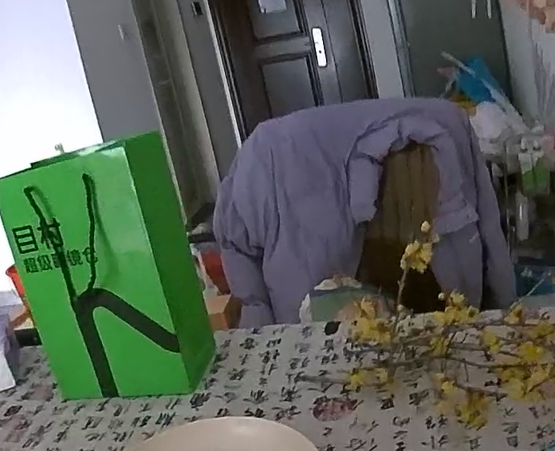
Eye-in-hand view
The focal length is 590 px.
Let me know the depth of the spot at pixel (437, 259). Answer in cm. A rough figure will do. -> approx. 117 cm
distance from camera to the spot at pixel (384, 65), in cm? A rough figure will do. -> approx. 470 cm
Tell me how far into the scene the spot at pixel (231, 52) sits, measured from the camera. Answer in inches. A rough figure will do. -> approx. 194 in
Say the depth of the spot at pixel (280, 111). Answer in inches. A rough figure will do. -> approx. 197 in
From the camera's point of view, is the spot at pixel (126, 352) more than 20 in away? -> yep
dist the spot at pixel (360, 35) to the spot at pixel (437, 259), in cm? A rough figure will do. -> approx. 391 cm
